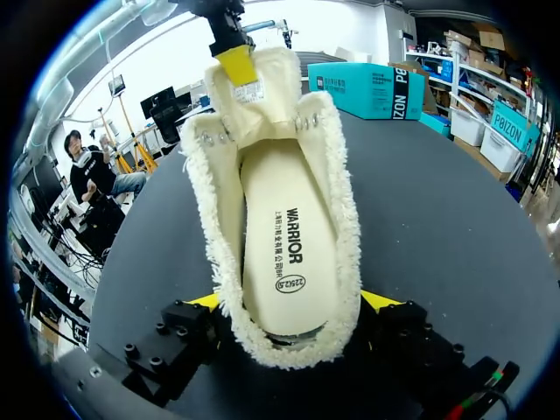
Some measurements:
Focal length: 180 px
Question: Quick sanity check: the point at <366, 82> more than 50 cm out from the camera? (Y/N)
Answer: N.

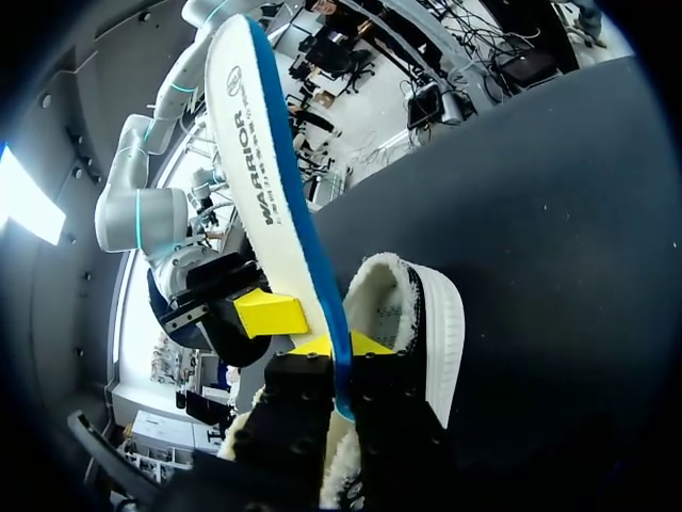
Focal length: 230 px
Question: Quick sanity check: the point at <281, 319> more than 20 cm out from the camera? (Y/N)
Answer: N.

